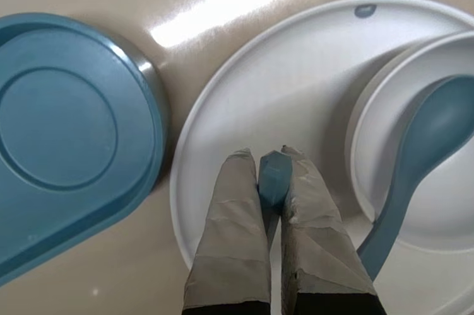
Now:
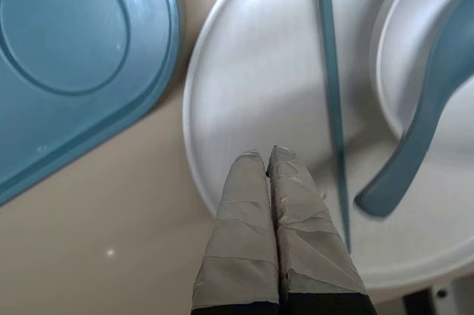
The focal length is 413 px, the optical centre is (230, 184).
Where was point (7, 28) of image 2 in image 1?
[4, 129]
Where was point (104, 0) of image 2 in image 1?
[95, 108]
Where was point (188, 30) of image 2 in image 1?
[173, 128]
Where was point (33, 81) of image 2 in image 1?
[27, 176]
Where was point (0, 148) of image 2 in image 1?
out of view
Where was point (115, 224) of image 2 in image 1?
[102, 300]
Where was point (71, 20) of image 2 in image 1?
[65, 124]
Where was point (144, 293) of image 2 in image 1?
out of view
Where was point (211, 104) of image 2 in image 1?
[194, 193]
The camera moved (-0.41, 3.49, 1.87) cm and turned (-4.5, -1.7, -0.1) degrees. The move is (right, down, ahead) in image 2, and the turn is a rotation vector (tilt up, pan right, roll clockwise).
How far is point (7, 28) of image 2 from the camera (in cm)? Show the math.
Match in image 1: (4, 129)
Lens distortion: small
Corrected for the turn = (4, 129) rotated by (4.5, 1.7, 0.1) degrees = (17, 96)
Parallax in y = 96 - 28 = 68 px
Pixels from centre = 96 - 184 = -88 px
Depth = (focal length * move down - pixels from centre * move ahead) / parallax = (413 * 3.49 - (-88) * 1.87) / 68 = (1441.37 - (-164.56)) / 68 = 1605.93 / 68 = 23.6 cm
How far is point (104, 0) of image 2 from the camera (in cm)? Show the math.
Match in image 1: (95, 108)
Lens distortion: small
Corrected for the turn = (95, 108) rotated by (4.5, 1.7, 0.1) degrees = (106, 75)
Parallax in y = 75 - 0 = 75 px
Pixels from centre = 75 - 184 = -109 px
Depth = (focal length * move down - pixels from centre * move ahead) / parallax = (413 * 3.49 - (-109) * 1.87) / 75 = (1441.37 - (-203.83)) / 75 = 1645.2 / 75 = 21.9 cm
